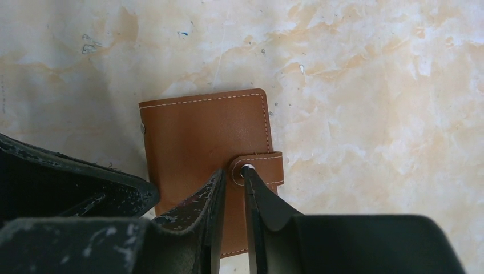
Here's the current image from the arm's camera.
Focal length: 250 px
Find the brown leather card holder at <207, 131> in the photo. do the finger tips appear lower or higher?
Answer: In the photo, the finger tips appear lower than the brown leather card holder at <207, 131>.
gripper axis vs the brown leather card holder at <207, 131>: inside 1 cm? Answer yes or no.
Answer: No.
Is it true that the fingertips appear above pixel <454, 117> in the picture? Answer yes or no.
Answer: No.
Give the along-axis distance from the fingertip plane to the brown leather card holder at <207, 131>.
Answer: 0.021 m along the approach axis.
